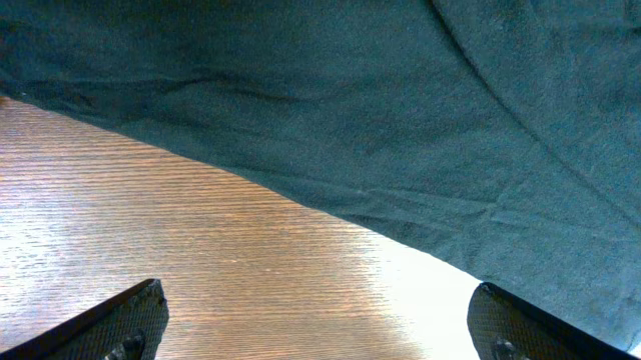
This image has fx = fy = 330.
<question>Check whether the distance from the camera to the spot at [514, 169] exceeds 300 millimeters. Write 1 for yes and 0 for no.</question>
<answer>0</answer>
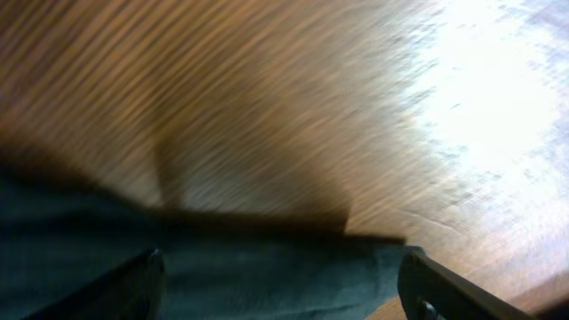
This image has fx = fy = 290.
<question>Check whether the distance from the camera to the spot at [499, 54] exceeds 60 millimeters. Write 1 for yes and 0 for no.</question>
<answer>1</answer>
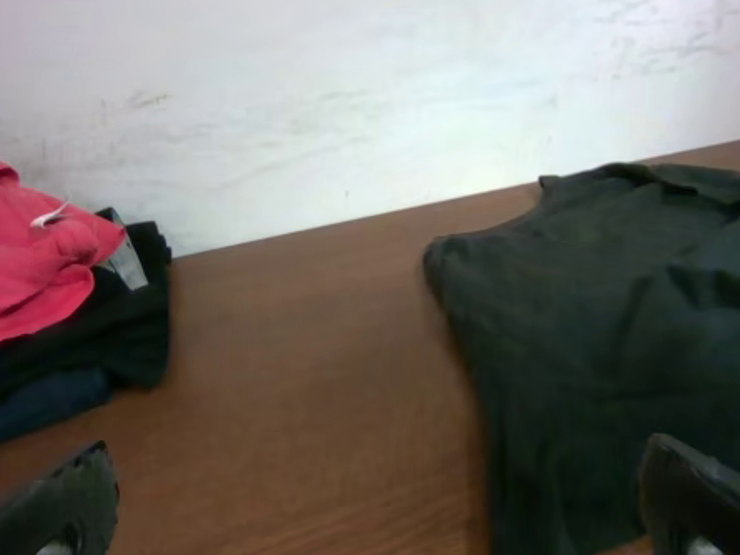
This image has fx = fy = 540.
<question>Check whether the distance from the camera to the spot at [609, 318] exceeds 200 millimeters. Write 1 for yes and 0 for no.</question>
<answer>1</answer>
